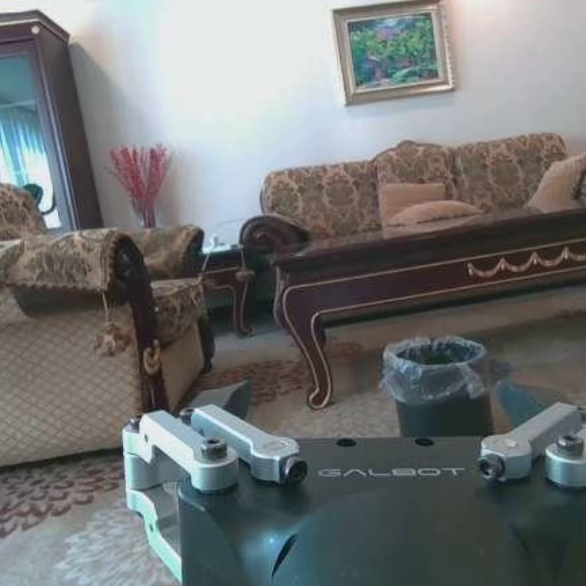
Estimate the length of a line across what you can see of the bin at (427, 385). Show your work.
Physical span: about 23.4 cm
Opposite edges: (381, 385), (487, 387)
Span in pixels = sqrt((487 - 381)^2 + (387 - 385)^2) = 106 px
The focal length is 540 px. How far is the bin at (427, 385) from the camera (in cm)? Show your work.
Distance = focal length * physical span / span in pixels = 540 * 23.4 / 106 = 119.2 cm
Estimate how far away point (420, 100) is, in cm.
376.6
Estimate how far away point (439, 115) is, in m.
3.784
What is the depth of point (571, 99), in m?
3.831
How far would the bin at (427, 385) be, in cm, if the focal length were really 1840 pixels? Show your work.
Distance = focal length * physical span / span in pixels = 1840 * 23.4 / 106 = 406.2 cm
